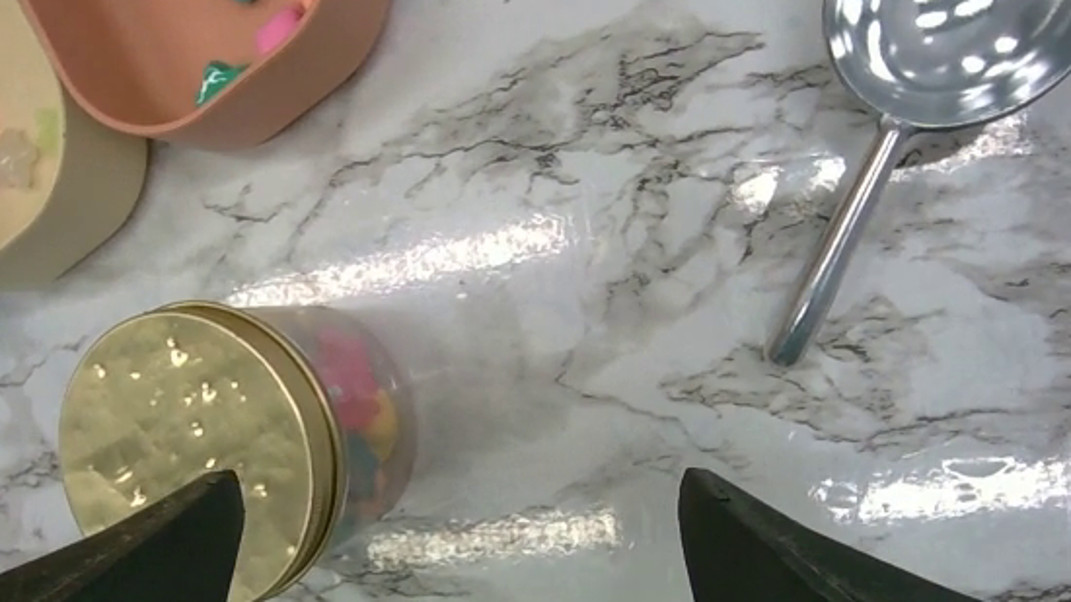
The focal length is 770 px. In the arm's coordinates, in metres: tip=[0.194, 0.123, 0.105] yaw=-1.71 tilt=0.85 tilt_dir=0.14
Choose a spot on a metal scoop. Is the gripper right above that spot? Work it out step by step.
Metal scoop: pixel (951, 8)
Where the gripper would land: (560, 435)
Offset right in the picture ≈ 0.099 m
Offset up in the picture ≈ 0.104 m
Picture right, in the arm's axes = (cos(yaw), sin(yaw)) = (cos(-1.71), sin(-1.71)) = (-0.139, -0.990)
Picture up, in the arm's axes = (-sin(yaw), cos(yaw)) = (0.990, -0.139)
Move = offset right × picture right + offset up × picture up = 0.099 × (-0.139, -0.990) + 0.104 × (0.990, -0.139) = (0.089, -0.112) m
Goal = tip + move = (0.194, 0.123) + (0.089, -0.112) = (0.283, 0.011) m
Length of the move = √(0.089² + (-0.112)²) = 0.143 m
Lined up (within 0.02 m)? 0.143 ≥ 0.02, so no
